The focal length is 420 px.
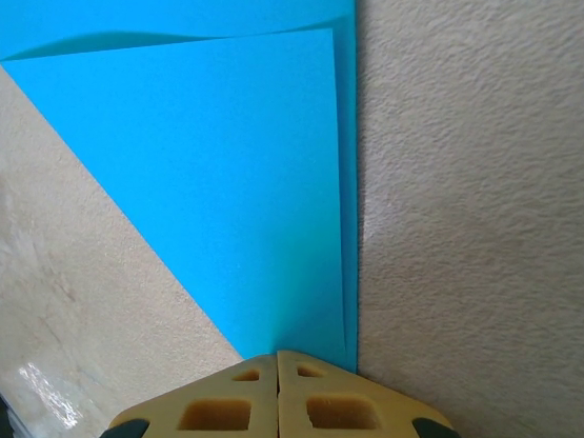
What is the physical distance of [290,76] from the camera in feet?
0.214

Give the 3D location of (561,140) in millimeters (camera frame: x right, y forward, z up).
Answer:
(32, 49, 9)

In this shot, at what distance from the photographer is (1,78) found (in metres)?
0.132

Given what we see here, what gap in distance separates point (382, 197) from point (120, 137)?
65 millimetres

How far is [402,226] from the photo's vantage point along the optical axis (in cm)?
6.5

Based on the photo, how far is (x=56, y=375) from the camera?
20.1 cm

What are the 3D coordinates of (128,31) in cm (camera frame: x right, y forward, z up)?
(-3.3, 8.3, 3.8)

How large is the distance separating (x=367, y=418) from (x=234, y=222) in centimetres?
4.4

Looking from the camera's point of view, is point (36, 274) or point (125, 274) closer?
point (125, 274)

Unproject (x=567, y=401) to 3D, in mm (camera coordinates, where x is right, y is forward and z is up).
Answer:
(38, 58, -25)

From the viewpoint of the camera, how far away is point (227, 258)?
3.49 inches

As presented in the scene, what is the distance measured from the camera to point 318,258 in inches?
2.93

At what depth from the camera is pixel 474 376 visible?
2.58 inches

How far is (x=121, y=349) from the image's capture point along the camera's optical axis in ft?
0.470

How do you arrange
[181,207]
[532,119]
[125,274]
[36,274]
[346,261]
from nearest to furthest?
[532,119]
[346,261]
[181,207]
[125,274]
[36,274]

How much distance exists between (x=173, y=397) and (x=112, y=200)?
6.5 centimetres

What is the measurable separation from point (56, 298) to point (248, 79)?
0.472 feet

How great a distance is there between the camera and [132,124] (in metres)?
0.092

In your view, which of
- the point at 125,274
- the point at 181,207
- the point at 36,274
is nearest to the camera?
the point at 181,207

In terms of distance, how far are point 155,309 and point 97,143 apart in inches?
1.94

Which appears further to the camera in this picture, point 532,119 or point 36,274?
point 36,274

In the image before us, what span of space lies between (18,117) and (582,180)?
0.154m

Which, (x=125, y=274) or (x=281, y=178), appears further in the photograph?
(x=125, y=274)
